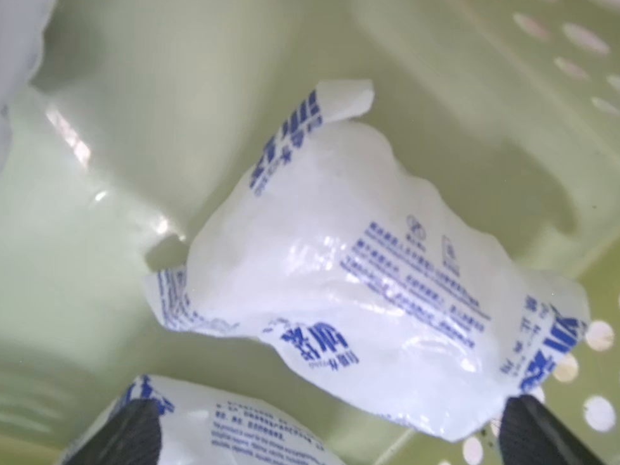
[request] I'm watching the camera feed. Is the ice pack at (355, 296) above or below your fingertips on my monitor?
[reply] The ice pack at (355, 296) appears above the fingertips in the shot.
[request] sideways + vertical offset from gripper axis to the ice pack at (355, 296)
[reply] The sideways and vertical offset from the gripper's axis to the ice pack at (355, 296) is 0.5 cm to the right and 2.3 cm up.
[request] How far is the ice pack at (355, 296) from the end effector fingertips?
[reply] The fingertips are 2.7 cm from the ice pack at (355, 296).
